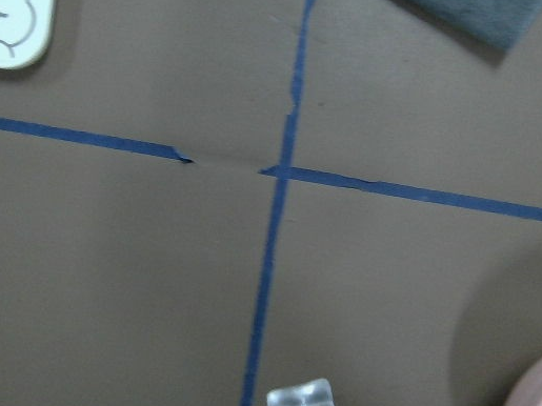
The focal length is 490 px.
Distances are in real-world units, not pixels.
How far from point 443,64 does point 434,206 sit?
11.1 cm

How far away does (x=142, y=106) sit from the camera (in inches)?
15.45

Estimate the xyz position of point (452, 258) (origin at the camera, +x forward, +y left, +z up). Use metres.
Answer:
(0.380, -0.141, -0.043)

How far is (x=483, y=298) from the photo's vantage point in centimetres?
37.8

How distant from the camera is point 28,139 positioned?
397 mm

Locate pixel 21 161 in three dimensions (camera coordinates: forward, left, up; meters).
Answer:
(0.397, 0.204, 0.034)

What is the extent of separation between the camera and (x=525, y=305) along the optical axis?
14.83 inches

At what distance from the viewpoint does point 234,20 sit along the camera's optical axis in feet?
1.277

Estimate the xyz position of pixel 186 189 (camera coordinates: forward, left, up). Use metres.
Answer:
(0.390, 0.068, 0.011)

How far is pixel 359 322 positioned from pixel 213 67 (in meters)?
0.233

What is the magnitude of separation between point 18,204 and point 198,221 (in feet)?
0.489

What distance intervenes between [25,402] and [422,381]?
323 mm

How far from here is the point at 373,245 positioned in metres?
0.383

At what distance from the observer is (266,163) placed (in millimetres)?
387

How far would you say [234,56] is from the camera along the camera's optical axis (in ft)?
1.276

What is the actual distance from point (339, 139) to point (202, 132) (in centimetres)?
10.9

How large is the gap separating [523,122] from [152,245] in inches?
12.09

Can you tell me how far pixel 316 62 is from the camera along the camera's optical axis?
0.386m
